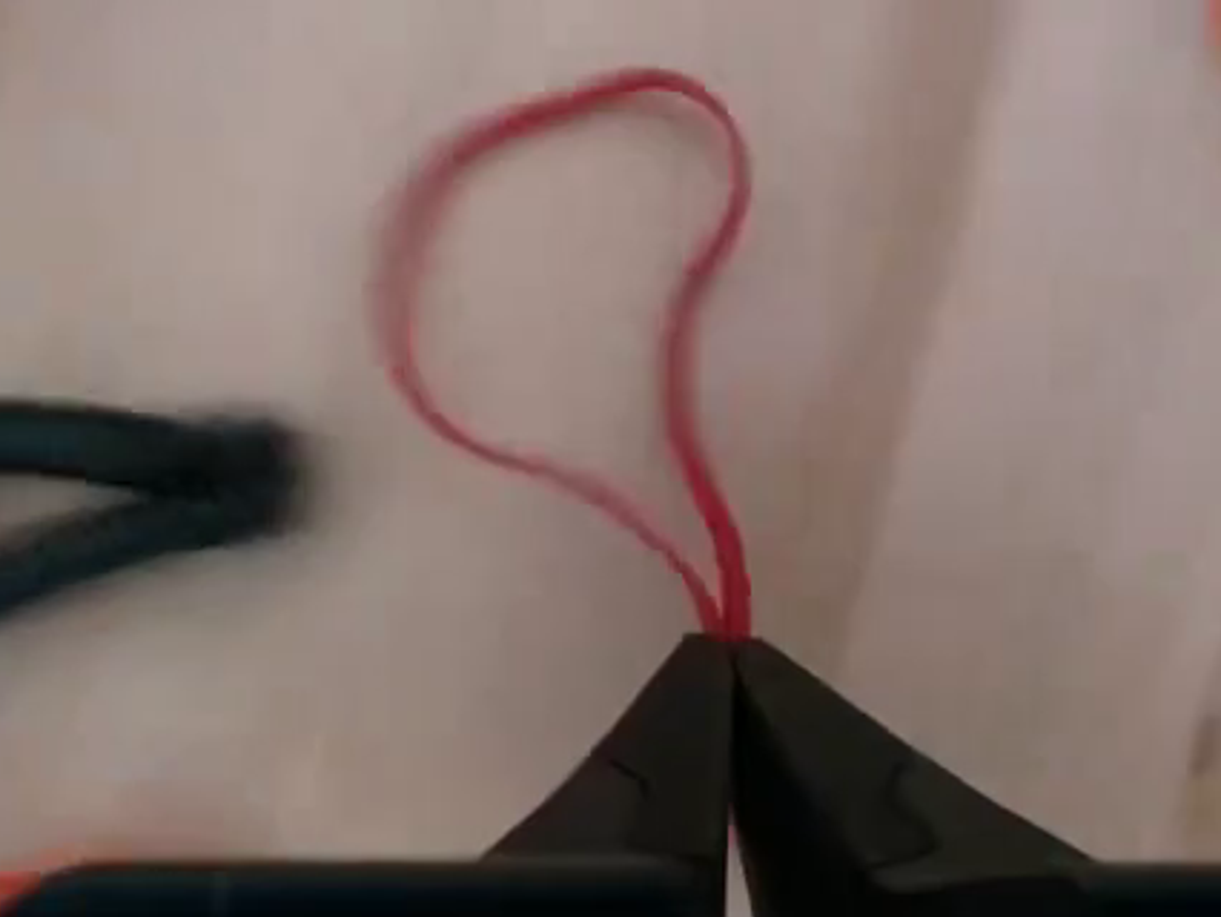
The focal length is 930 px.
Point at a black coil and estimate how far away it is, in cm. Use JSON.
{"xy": [207, 471], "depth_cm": 11.7}
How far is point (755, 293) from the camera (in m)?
0.118
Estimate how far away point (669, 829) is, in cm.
6.3
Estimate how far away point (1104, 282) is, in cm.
11.5
